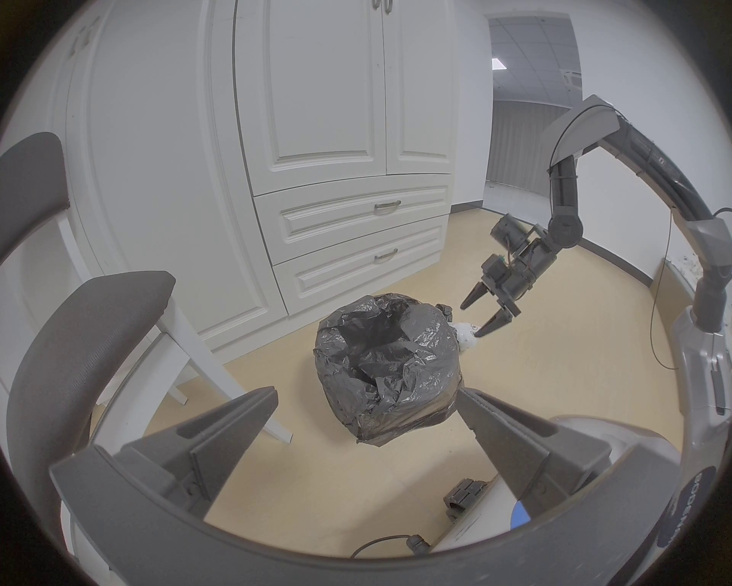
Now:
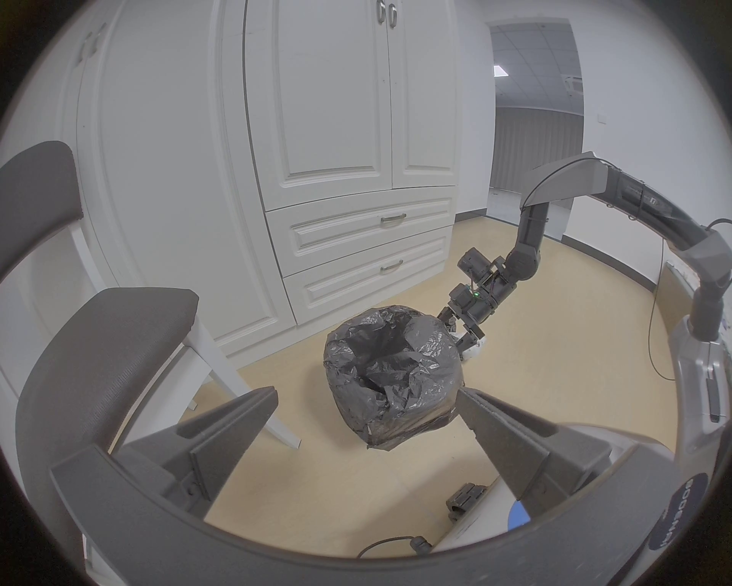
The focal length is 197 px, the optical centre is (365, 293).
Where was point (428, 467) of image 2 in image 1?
[424, 462]
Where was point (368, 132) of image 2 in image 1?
[361, 115]
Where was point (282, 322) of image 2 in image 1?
[272, 313]
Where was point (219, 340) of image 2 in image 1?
[208, 332]
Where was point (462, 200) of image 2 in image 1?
[458, 190]
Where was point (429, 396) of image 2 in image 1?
[424, 389]
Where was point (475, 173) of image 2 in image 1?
[471, 165]
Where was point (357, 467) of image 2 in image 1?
[351, 462]
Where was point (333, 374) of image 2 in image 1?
[322, 363]
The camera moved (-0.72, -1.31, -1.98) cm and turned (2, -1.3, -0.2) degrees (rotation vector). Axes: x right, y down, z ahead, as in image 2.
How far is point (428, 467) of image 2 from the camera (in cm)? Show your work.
Same point in image 1: (424, 462)
Lens distortion: too large to triangulate
Estimated depth ≈ 33.7 cm
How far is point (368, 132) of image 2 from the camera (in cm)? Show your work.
Same point in image 1: (361, 115)
Lens distortion: too large to triangulate
Estimated depth ≈ 45.2 cm
